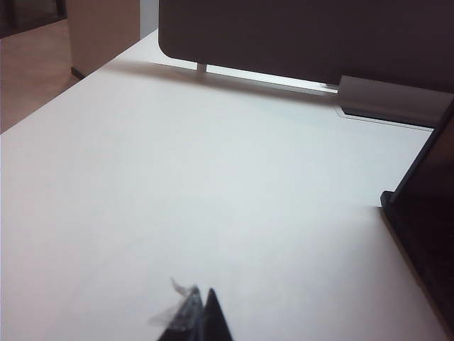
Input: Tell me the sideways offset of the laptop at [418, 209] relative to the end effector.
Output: Right: 0.214 m.
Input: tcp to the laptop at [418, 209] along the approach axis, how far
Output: 0.233 m.
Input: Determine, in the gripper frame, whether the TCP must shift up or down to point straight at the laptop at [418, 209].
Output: Down.
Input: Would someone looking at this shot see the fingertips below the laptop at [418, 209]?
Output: Yes.
